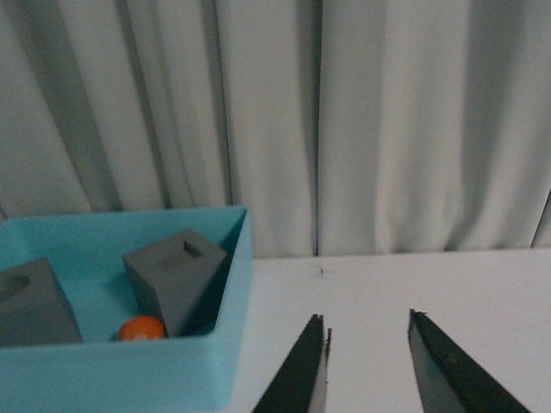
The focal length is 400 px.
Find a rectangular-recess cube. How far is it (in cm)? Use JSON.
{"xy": [185, 274], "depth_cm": 43.4}
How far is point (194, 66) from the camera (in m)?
0.444
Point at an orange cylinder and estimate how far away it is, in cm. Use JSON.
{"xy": [142, 328], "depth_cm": 41.8}
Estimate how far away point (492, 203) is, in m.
0.572
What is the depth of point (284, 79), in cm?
46.3
